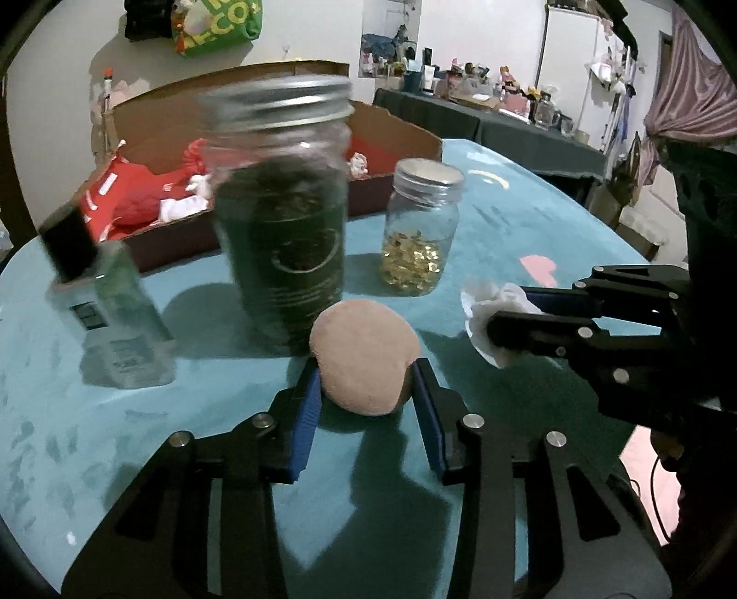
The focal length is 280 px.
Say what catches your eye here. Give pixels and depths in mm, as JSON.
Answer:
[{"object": "crumpled white tissue", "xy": [488, 304], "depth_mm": 129}, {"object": "round tan puff", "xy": [362, 357], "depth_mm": 114}, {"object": "big dark jar", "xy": [283, 221], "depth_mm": 89}]

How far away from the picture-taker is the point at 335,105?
74 millimetres

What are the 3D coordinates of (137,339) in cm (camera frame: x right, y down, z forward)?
(-10.5, 2.1, 9.9)

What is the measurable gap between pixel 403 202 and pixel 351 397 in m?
0.103

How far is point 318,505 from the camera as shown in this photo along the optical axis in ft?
0.305

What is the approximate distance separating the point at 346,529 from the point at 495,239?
252mm

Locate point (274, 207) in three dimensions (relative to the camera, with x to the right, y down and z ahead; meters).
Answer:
(-0.029, -0.028, 0.085)

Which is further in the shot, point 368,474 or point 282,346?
point 282,346

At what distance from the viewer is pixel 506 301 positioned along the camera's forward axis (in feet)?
0.410

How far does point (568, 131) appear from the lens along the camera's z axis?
1114 millimetres

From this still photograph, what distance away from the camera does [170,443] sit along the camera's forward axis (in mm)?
59

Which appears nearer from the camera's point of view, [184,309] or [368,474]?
[368,474]

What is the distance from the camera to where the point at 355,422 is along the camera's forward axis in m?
0.123

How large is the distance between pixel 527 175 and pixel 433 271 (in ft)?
1.264

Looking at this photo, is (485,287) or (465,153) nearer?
(485,287)

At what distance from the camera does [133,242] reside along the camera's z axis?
5.96 inches

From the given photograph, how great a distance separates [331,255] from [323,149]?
0.147ft

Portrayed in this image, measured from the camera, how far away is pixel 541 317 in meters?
0.111
